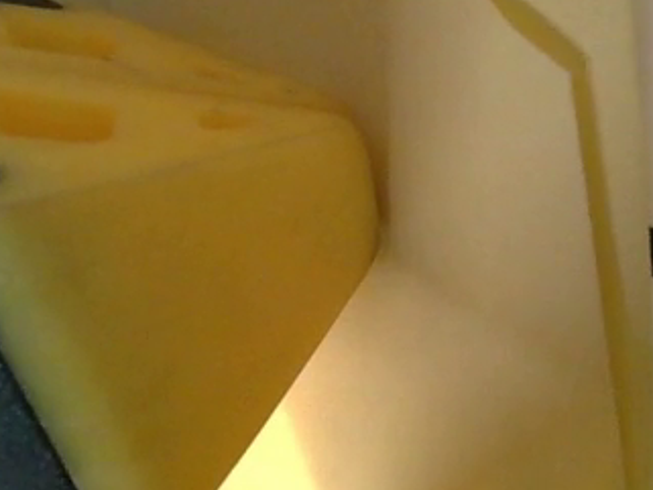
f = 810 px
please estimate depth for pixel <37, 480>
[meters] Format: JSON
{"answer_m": 0.057}
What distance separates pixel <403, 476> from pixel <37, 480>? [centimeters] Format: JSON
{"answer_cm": 4.2}
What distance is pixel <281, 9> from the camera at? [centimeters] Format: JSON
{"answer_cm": 8.6}
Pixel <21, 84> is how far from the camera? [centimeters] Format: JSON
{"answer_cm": 6.5}
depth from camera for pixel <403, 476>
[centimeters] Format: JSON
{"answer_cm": 8.6}
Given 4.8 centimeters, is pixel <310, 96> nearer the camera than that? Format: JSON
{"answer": false}
